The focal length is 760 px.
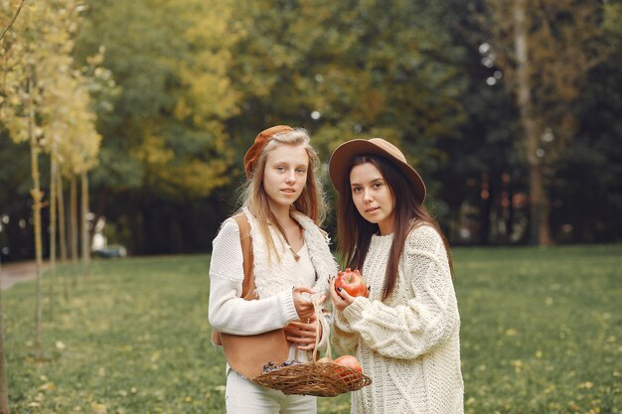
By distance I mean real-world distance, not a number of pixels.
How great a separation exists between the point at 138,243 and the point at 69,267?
43.9 feet

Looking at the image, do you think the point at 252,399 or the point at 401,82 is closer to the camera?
the point at 252,399

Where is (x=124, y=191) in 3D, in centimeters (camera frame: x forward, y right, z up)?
(3300, -810, 69)

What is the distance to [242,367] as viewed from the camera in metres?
3.16

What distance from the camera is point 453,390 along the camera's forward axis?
3.33 metres

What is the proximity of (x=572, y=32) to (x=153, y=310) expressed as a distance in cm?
2279

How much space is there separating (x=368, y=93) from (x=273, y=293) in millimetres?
27550

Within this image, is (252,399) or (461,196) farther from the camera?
(461,196)

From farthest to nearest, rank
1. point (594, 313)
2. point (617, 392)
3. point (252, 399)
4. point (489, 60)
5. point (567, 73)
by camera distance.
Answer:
point (489, 60) > point (567, 73) > point (594, 313) > point (617, 392) > point (252, 399)

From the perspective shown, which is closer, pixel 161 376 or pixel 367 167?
pixel 367 167

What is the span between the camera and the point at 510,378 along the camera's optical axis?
7.54 metres

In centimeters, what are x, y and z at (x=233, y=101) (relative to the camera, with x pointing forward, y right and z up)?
(2958, -304, 410)

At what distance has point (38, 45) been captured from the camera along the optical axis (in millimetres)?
7867

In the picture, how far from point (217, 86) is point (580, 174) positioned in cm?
1684

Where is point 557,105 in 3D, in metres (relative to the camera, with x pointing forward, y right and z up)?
(30.23, 9.83, 4.03)

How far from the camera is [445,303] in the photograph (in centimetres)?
320

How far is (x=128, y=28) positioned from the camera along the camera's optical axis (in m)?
26.5

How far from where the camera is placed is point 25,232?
143 feet

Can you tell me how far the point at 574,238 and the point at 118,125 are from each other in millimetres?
23833

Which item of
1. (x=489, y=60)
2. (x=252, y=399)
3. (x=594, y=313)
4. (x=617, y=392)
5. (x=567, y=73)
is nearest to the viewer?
(x=252, y=399)

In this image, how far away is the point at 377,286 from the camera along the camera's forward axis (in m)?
3.40

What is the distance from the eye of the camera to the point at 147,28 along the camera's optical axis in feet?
88.0

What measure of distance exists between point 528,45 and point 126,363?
25605 mm
